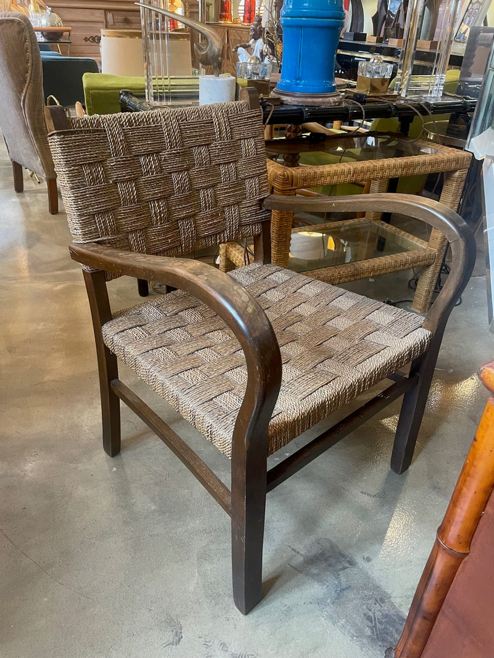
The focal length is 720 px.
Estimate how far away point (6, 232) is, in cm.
278.3
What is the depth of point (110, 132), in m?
1.363
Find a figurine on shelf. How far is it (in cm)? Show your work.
Pixel: (252, 43)
Endpoints: (245, 61), (262, 19)
Apparent size = √((262 − 245)² + (61 − 19)²) = 45 px
True size ≈ 15.5 cm
Distance from the camera = focal length × true size / apparent size = 720 × 15.5 / 45 = 248.0 cm
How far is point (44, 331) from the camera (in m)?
2.097
